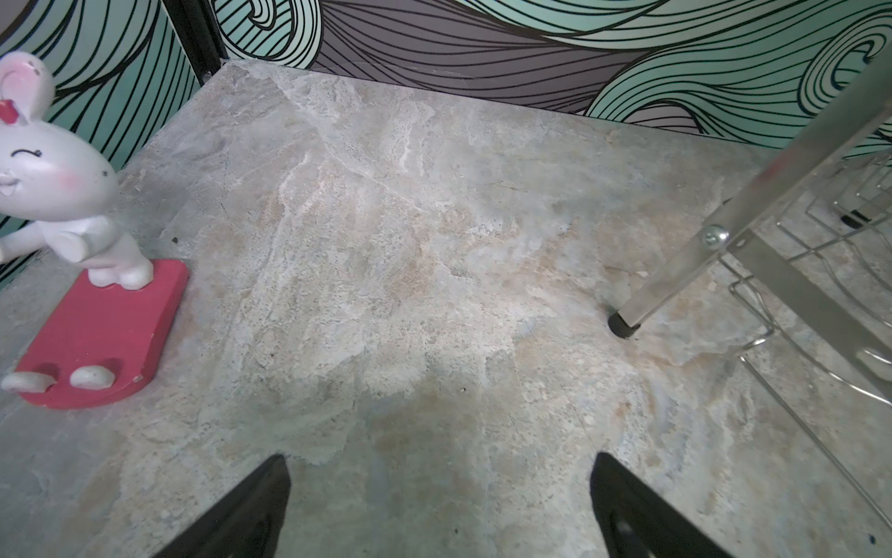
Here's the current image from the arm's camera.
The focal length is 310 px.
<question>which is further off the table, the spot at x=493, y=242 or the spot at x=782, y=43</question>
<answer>the spot at x=782, y=43</answer>
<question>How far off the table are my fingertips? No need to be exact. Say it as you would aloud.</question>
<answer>six centimetres</answer>
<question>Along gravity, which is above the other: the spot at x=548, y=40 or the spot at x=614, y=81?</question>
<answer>the spot at x=548, y=40</answer>
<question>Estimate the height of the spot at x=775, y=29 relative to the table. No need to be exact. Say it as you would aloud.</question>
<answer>eight centimetres</answer>
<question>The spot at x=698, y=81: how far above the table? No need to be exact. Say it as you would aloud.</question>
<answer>three centimetres</answer>
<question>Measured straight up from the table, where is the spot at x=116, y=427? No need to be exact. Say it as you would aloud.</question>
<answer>zero centimetres</answer>
